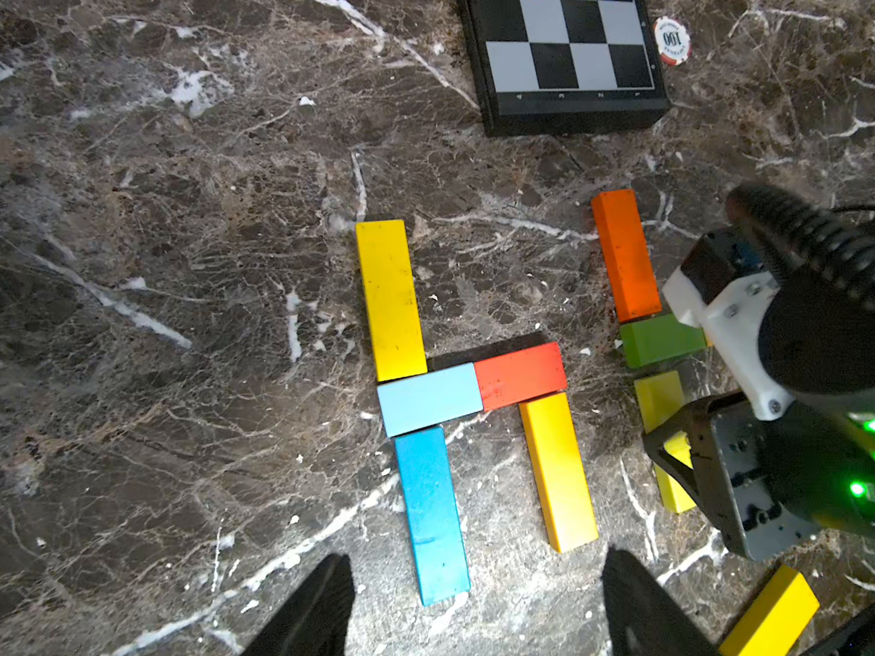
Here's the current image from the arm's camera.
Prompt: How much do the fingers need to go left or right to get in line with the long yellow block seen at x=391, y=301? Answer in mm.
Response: For the fingers to line up with the long yellow block seen at x=391, y=301, the hand should shift 48mm left.

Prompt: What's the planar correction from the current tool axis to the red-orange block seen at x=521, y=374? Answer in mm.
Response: In the end effector's frame, pointing the fingers straight at the red-orange block seen at x=521, y=374 calls for a shift of 32mm right and 43mm down.

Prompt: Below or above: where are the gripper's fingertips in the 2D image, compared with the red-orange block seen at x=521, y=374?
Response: In the 2D image, the gripper's fingertips are below the red-orange block seen at x=521, y=374.

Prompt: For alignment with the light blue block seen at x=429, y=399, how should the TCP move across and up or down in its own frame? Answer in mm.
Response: In the tool frame, pointing the fingers straight at the light blue block seen at x=429, y=399 calls for a shift of 25mm left and 47mm down.

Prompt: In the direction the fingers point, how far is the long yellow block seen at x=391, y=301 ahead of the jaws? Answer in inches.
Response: The gripper's remaining advance to be level with the long yellow block seen at x=391, y=301 is 6.3in.

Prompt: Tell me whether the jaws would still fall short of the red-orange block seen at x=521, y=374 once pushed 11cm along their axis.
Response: Yes.

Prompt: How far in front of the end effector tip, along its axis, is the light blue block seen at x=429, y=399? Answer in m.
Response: Along the tool axis, the light blue block seen at x=429, y=399 sits beyond the tool tip by 0.135m.

